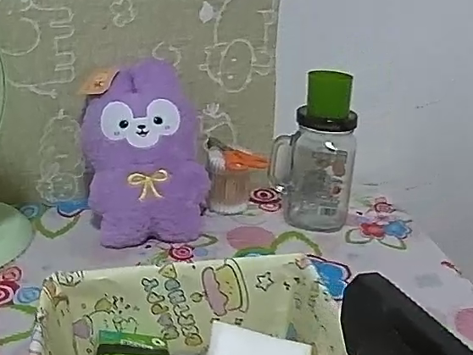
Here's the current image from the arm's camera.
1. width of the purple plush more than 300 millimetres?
No
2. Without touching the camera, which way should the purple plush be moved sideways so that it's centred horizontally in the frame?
Right
